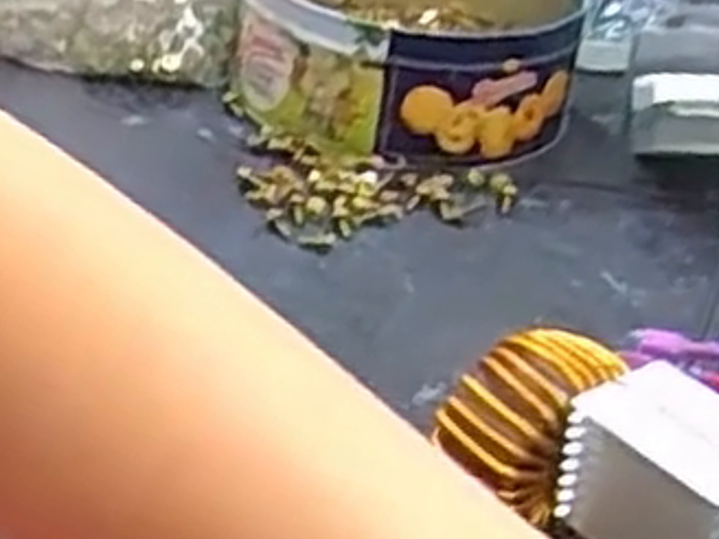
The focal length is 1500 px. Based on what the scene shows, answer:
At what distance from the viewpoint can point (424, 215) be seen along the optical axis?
577 millimetres

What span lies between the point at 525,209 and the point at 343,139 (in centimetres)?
7.9

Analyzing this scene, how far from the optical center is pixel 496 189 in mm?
596

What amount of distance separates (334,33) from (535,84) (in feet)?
0.277

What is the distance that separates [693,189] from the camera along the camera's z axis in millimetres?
616

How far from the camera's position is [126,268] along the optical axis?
12.37 inches

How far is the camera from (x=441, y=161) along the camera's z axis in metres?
0.610

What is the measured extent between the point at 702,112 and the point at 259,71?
0.180 meters

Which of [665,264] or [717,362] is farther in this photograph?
[665,264]

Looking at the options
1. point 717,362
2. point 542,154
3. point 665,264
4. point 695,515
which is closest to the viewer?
point 695,515

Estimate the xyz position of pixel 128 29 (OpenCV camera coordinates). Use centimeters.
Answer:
(-10.3, -10.7, 65.9)

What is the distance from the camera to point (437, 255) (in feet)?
1.827

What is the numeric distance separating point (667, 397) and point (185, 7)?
37.3 centimetres

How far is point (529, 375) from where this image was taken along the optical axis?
0.388 m

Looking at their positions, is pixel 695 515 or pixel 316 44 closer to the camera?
pixel 695 515

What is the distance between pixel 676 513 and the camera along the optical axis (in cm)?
34.2

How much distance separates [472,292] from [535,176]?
3.33 inches

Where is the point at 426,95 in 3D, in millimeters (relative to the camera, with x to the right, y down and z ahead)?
(27, -69, 596)

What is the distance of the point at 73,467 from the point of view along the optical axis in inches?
11.78

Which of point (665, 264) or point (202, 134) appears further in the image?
point (202, 134)

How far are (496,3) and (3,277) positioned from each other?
1.454 ft

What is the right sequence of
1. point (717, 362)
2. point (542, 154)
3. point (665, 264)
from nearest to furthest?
point (717, 362)
point (665, 264)
point (542, 154)

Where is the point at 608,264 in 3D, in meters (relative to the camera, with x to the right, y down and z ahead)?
(0.092, -0.002, 0.563)
